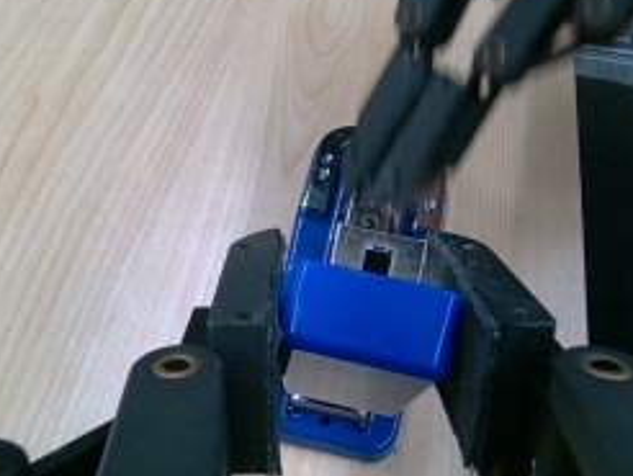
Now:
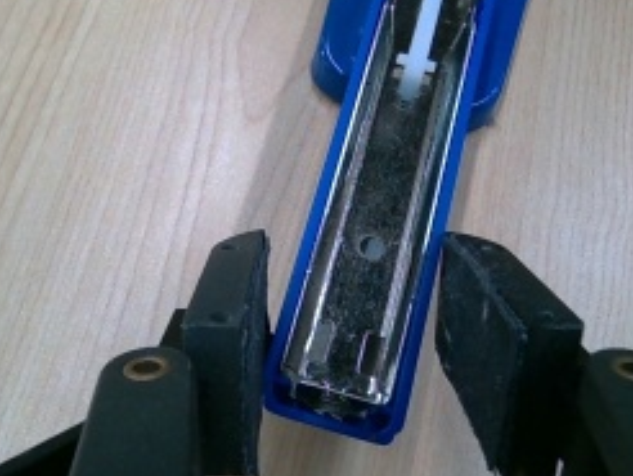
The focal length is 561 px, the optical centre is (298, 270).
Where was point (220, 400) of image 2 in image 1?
on the gripper
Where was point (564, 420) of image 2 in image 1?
on the gripper
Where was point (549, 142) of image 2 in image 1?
[439, 468]
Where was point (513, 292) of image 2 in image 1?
on the gripper
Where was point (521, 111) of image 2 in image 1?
[415, 442]
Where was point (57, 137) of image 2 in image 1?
out of view
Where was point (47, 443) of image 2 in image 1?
on the gripper
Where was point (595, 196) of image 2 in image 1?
out of view
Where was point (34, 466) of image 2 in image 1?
on the gripper
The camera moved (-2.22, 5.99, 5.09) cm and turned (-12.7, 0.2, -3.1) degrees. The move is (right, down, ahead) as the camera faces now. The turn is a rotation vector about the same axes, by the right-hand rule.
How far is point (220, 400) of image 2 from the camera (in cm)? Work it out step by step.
In image 1: it moves with the camera, so can't triangulate
Depth by eye ≈ 7.4 cm
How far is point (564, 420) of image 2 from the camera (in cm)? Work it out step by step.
In image 1: it moves with the camera, so can't triangulate
Depth by eye ≈ 7.5 cm
